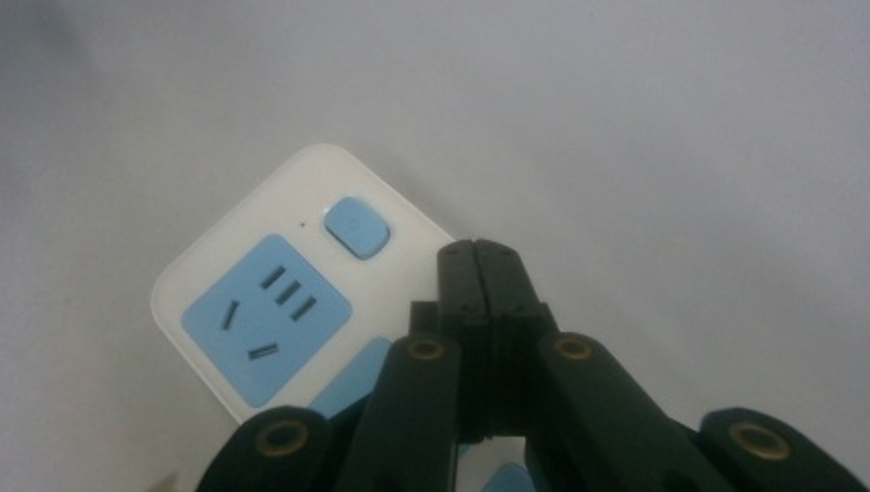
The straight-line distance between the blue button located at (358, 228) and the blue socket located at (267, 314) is 32 millimeters.
